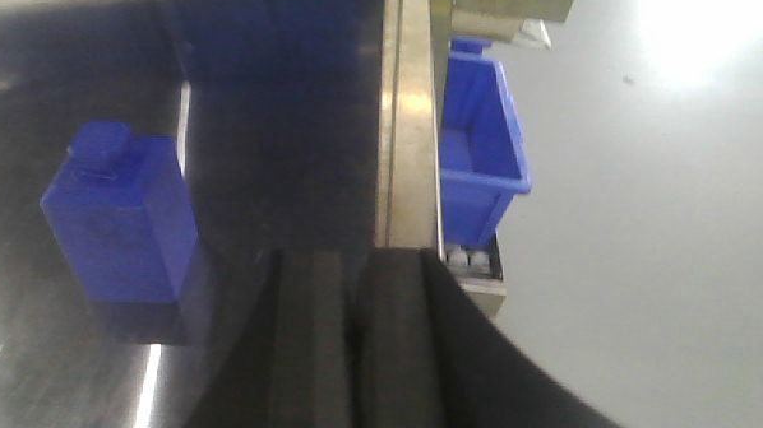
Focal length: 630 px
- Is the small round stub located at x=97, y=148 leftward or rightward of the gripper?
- Left.
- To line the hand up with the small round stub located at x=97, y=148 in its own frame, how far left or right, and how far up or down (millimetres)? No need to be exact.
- 106 mm to the left / 35 mm down.
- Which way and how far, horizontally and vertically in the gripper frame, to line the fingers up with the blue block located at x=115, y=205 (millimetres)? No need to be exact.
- 97 mm to the left / 55 mm down.
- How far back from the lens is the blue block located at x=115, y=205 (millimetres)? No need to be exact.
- 262 mm.
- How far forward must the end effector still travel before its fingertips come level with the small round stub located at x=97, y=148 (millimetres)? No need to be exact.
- 144 mm.
